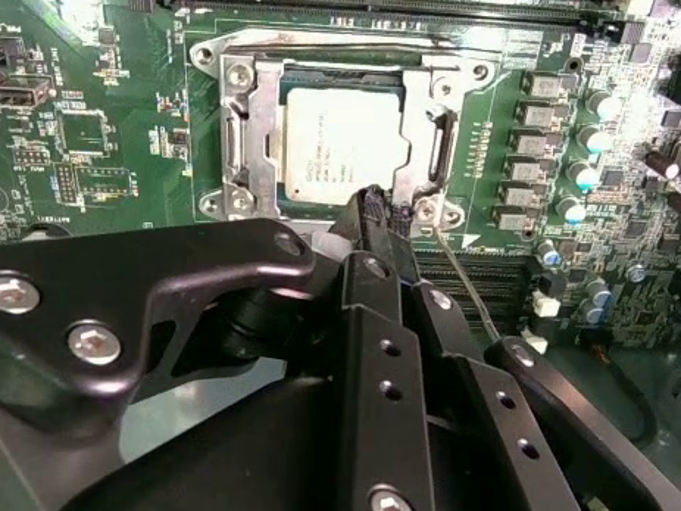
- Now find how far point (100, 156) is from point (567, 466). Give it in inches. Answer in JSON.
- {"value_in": 7.2}
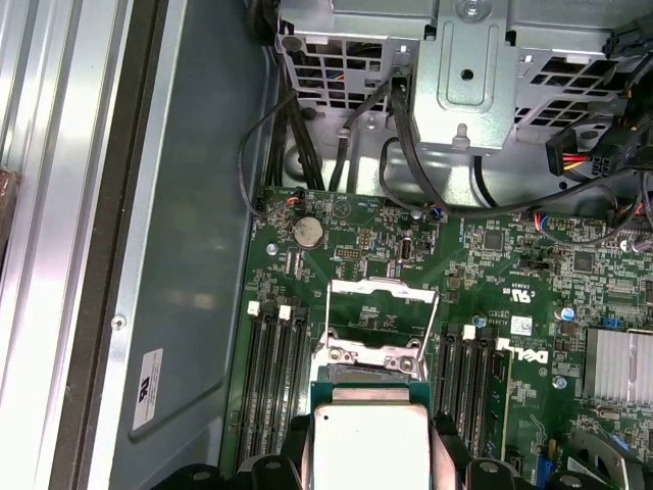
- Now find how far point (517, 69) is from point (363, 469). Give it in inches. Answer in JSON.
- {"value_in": 7.5}
